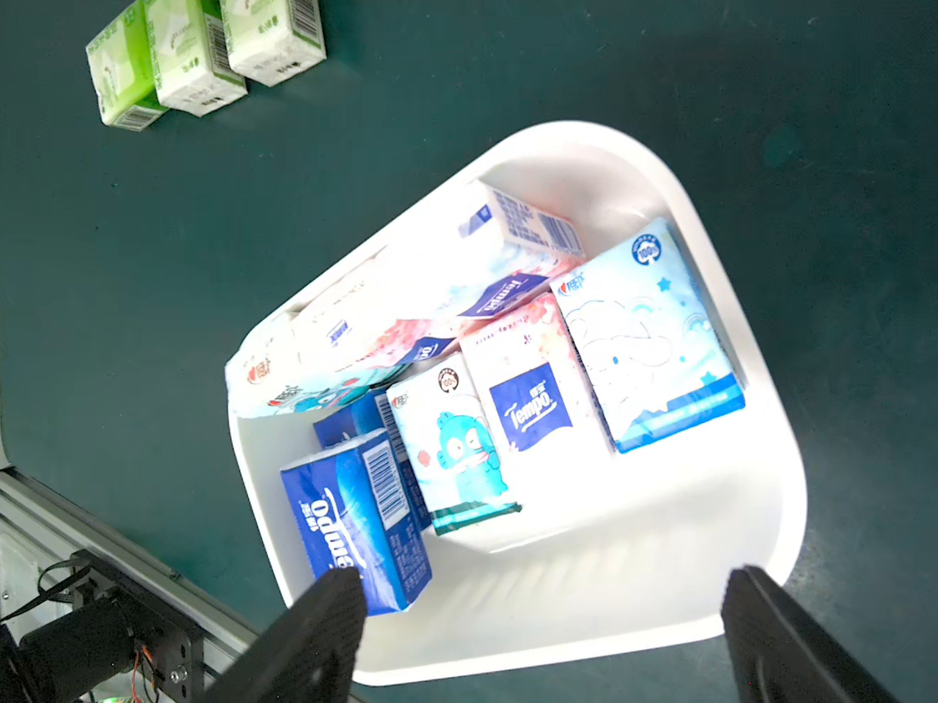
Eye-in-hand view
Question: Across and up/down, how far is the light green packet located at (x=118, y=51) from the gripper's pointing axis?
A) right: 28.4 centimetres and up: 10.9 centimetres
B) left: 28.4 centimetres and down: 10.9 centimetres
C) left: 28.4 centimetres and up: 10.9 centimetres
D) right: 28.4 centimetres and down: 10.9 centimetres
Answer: C)

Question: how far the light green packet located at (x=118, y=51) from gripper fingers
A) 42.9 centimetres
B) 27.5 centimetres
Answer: A)

